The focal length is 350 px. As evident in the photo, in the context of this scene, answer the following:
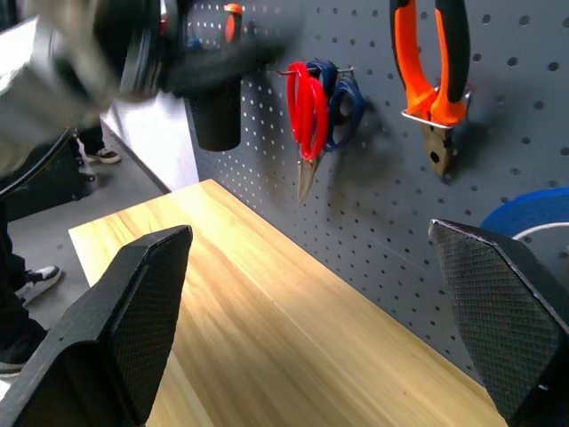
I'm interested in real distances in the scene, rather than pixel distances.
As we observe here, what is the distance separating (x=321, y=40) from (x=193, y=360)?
15.09 inches

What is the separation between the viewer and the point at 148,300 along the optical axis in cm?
7.1

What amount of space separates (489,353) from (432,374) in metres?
0.341

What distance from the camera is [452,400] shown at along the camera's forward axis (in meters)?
0.340

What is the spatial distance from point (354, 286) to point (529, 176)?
0.936 feet

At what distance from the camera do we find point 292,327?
1.405ft

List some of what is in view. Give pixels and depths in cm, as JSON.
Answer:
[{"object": "red-handled scissors", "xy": [307, 121], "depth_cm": 34.4}]

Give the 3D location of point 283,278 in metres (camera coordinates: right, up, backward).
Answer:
(0.006, -0.092, -0.494)

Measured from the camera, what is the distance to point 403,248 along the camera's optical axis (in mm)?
392

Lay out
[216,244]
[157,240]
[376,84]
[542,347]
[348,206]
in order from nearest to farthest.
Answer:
[542,347]
[157,240]
[376,84]
[348,206]
[216,244]

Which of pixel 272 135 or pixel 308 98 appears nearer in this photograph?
pixel 308 98

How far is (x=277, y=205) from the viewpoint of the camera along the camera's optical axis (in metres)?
0.591

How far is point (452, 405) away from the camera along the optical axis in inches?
13.26

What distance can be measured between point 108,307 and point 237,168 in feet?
1.999

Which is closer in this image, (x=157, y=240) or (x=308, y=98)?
(x=157, y=240)

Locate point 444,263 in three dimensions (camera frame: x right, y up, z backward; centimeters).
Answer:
(4.6, -1.4, -9.6)

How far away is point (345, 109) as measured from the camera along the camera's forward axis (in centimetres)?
34.7

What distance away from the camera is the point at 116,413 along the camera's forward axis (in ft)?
0.217
